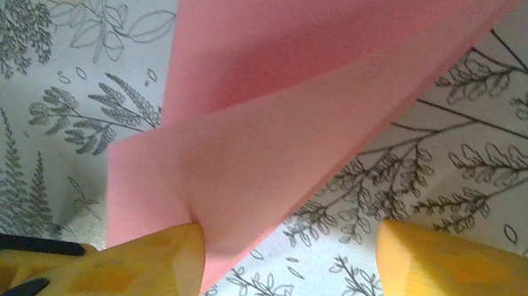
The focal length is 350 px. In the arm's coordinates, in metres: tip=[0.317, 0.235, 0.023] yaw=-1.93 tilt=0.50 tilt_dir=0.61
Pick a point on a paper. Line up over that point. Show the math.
Paper: pixel (295, 34)
Where the gripper would land: (305, 221)
Offset right in the image ~ -0.001 m
Offset up in the image ~ 0.054 m
Image right, in the arm's axes = (cos(yaw), sin(yaw)) = (cos(-1.93), sin(-1.93)) = (-0.352, -0.936)
Image up, in the arm's axes = (-sin(yaw), cos(yaw)) = (0.936, -0.352)
Move = offset right * image right + offset up * image up = -0.001 * (-0.352, -0.936) + 0.054 * (0.936, -0.352) = (0.051, -0.018) m
New position = tip + move = (0.317, 0.235) + (0.051, -0.018) = (0.368, 0.217) m
Distance to move = sqrt(0.051**2 + (-0.018)**2) = 0.054 m
Lined up already (within 0.02 m)? 0.054 >= 0.02, so no
